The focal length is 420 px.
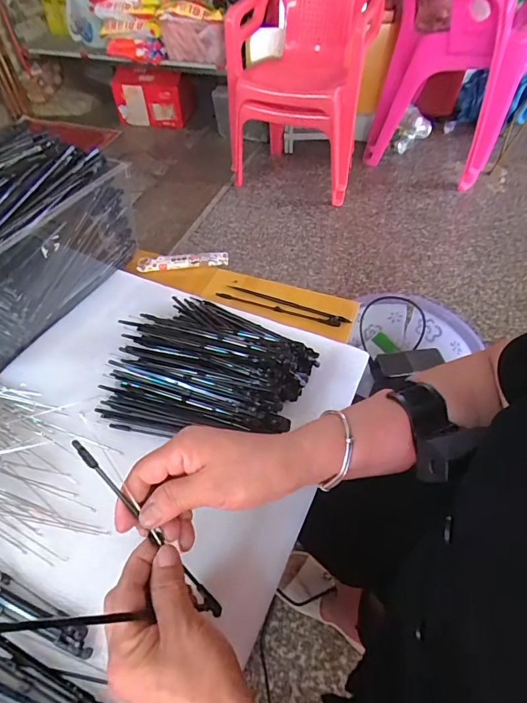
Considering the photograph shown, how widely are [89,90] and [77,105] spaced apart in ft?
0.39

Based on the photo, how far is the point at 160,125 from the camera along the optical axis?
222.7 cm

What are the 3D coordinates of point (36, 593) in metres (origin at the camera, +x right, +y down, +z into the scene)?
(-0.185, 0.197, 0.341)

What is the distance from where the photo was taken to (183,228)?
1.56 metres

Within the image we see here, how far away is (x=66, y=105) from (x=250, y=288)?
245.4 cm

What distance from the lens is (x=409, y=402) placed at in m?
0.34

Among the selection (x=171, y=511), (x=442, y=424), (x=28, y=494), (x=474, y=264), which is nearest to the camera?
(x=171, y=511)

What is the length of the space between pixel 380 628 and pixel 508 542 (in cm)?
15.4

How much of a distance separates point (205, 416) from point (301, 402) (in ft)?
0.35

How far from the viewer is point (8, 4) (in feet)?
6.77

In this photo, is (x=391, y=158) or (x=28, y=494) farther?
(x=391, y=158)

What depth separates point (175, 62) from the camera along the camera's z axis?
1.96 m

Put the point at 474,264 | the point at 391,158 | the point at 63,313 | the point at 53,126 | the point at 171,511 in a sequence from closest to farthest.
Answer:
the point at 171,511 → the point at 63,313 → the point at 474,264 → the point at 391,158 → the point at 53,126

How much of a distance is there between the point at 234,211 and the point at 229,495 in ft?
4.90

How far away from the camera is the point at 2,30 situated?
81.89 inches

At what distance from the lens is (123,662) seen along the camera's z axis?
24.4 cm

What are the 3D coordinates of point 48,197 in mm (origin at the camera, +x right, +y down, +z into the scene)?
(-250, -179, 486)

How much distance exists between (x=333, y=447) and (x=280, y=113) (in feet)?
4.81

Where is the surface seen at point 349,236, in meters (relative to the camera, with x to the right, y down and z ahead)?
(0.305, -0.408, 1.483)

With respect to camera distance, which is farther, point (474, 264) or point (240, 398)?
point (474, 264)

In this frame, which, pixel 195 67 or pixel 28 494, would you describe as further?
pixel 195 67

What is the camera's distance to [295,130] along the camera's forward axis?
1.73m

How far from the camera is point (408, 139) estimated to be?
5.868 feet
